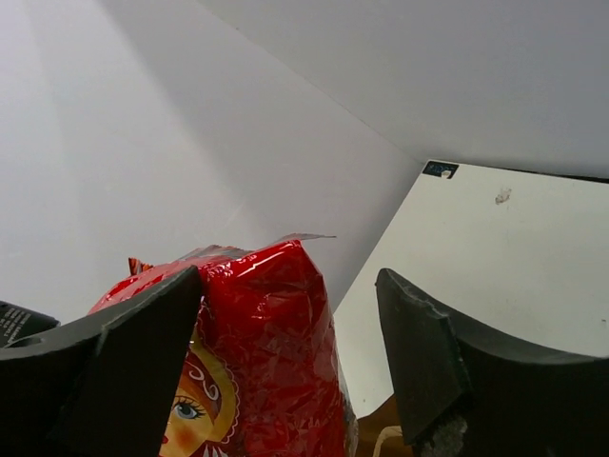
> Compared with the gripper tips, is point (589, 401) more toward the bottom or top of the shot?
bottom
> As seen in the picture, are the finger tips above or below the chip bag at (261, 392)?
above
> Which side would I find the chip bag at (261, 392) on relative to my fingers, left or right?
left
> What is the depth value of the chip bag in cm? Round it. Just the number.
15
